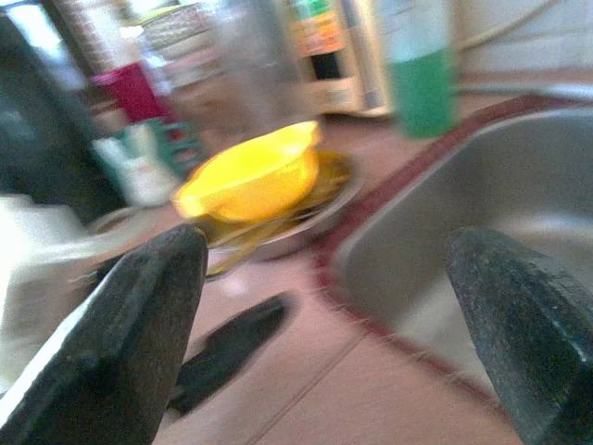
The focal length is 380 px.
Please identify which of the spot at pixel (258, 68) and the spot at pixel (552, 272) is nearest the camera.
=> the spot at pixel (552, 272)
Judge whether the spot at pixel (467, 273) lies more than 20 cm away from the camera. Return a boolean.
=> false
Distance of the spot at pixel (233, 343) from the lens? In centimeters, please. No need to be exact.
=> approximately 18 cm
Say the depth of the spot at pixel (391, 127). In centimeters, please. No need to be exact.
=> approximately 43 cm
How far off is the spot at pixel (357, 77) from whoever took this picture? In centimeters, please. No need to be exact.
=> approximately 42 cm
Estimate, in the real 3D scene, the distance from the spot at pixel (357, 77) to the spot at pixel (391, 127). In centimeters, please. No need to be exact.
=> approximately 7 cm
